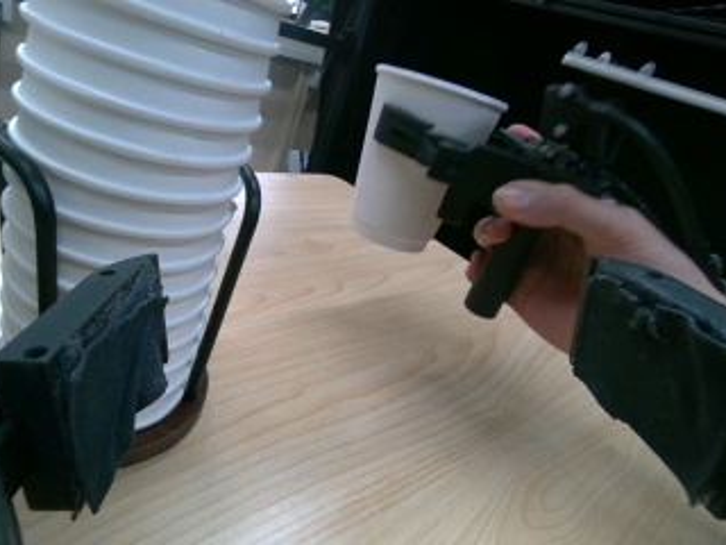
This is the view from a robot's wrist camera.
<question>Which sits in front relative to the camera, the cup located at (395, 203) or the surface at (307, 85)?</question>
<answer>Closer: the cup located at (395, 203)</answer>
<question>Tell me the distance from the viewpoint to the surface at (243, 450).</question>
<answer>24.2 cm from the camera.</answer>
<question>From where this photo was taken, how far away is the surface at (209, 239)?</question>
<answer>19.4 cm, roughly.</answer>
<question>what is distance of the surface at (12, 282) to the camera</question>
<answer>Approximately 17.7 cm.</answer>
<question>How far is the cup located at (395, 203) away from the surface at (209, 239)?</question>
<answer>I get 16.3 cm.</answer>
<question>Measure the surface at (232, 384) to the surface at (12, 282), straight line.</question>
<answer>My estimate is 13.3 cm.</answer>
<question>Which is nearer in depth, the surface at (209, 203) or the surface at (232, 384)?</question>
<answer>The surface at (209, 203), by the look of it.</answer>
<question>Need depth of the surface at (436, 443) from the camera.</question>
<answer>The surface at (436, 443) sits about 29.8 cm away.</answer>
